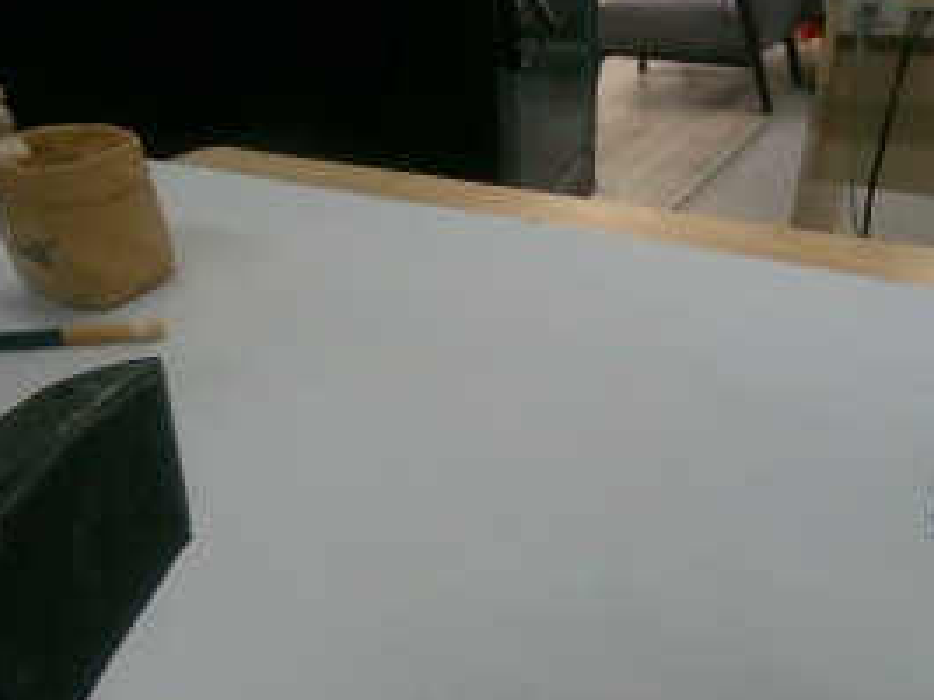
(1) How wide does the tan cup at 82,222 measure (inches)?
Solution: 3.1 in.
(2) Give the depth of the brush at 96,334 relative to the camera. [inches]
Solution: 14.4 in.
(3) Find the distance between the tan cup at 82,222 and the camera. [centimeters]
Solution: 37.1 cm.
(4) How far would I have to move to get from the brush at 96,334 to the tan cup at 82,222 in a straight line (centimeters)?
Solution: 5.7 cm.
